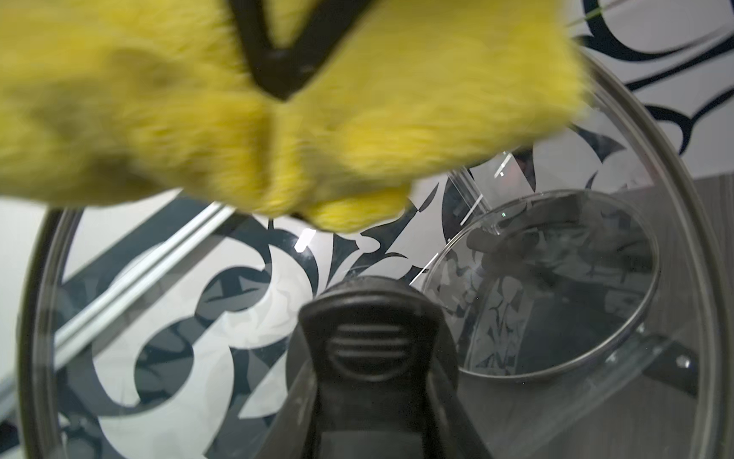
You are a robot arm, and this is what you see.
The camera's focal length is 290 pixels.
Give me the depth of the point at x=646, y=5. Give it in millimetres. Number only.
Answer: 359
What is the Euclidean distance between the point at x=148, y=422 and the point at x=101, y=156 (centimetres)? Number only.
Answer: 46.3
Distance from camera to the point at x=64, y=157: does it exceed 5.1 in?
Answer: no
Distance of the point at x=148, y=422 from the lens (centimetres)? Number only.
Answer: 39.4
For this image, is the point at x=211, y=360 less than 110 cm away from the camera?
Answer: yes
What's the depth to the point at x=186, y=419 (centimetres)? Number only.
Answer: 41.7
